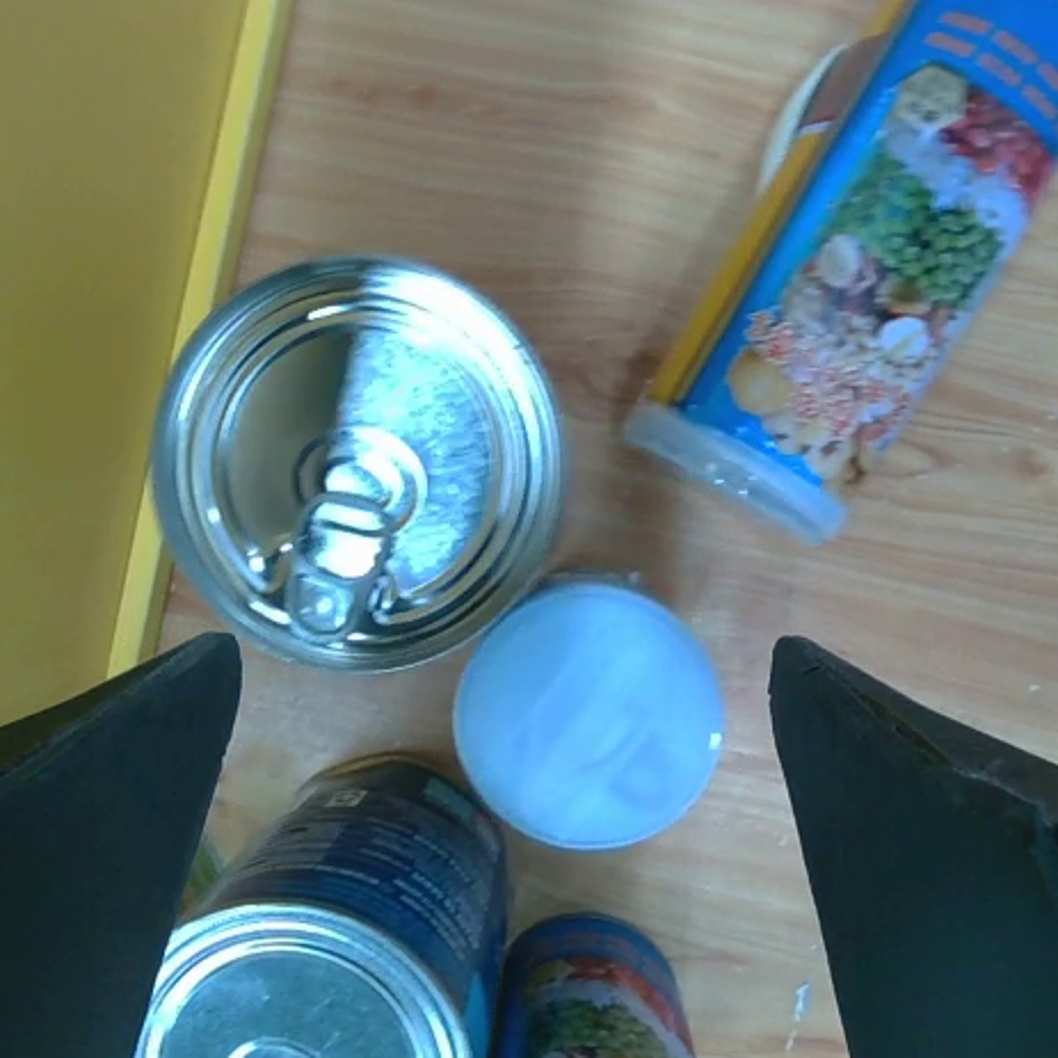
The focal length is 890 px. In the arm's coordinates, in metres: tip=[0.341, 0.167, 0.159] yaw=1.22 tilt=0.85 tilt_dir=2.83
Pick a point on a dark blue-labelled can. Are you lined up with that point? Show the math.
Dark blue-labelled can: pixel (588, 1022)
Going straight down, the gripper lands at: (527, 614)
Gap right in the picture ≈ 0.016 m
Gap up in the picture ≈ -0.109 m
Picture right, in the arm's axes = (cos(yaw), sin(yaw)) = (cos(1.22), sin(1.22)) = (0.344, 0.939)
Picture up, in the arm's axes = (-sin(yaw), cos(yaw)) = (-0.939, 0.344)
Move = gap right × picture right + gap up × picture up = 0.016 × (0.344, 0.939) + (-0.109) × (-0.939, 0.344) = (0.108, -0.022) m
New position = tip + move = (0.341, 0.167) + (0.108, -0.022) = (0.449, 0.145) m
Distance to move = √(0.108² + (-0.022)²) = 0.110 m
Lined up (within 0.02 m)? 0.110 ≥ 0.02, so no
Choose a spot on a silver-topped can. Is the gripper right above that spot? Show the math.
Silver-topped can: pixel (359, 451)
Going straight down, the gripper lands at: (527, 614)
Gap right in the picture ≈ -0.033 m
Gap up in the picture ≈ 0.037 m
Picture right, in the arm's axes = (cos(yaw), sin(yaw)) = (cos(1.22), sin(1.22)) = (0.344, 0.939)
Picture up, in the arm's axes = (-sin(yaw), cos(yaw)) = (-0.939, 0.344)
Move = gap right × picture right + gap up × picture up = -0.033 × (0.344, 0.939) + 0.037 × (-0.939, 0.344) = (-0.046, -0.018) m
New position = tip + move = (0.341, 0.167) + (-0.046, -0.018) = (0.295, 0.149) m
Distance to move = √((-0.046)² + (-0.018)²) = 0.049 m
Lined up (within 0.02 m)? 0.049 ≥ 0.02, so no
